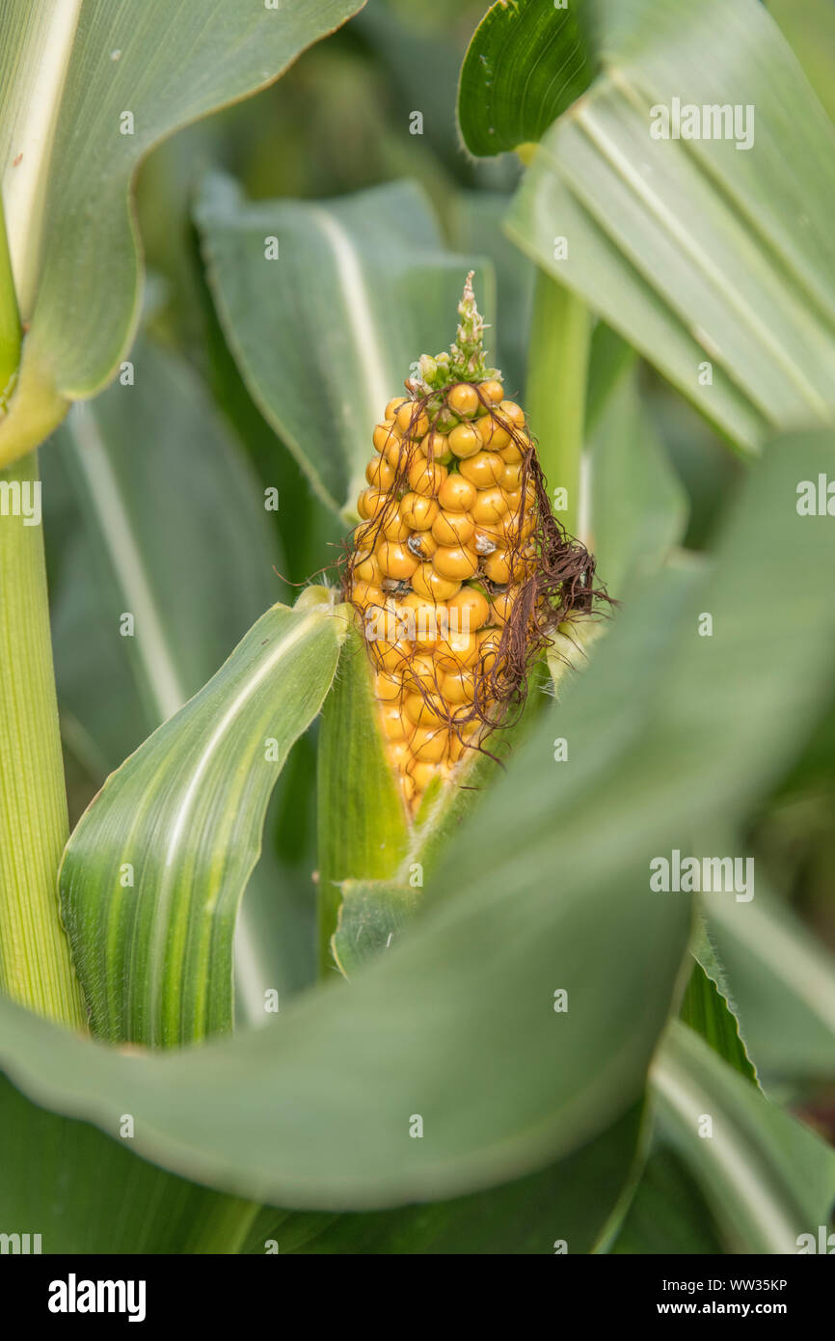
Q: Is the corn cob's width bigger than 100 millimetres? Reply YES or NO.
A: NO.
Q: Find the distance between the corn cob and the camera. Use millimeters. Leave out the unit.
A: 339
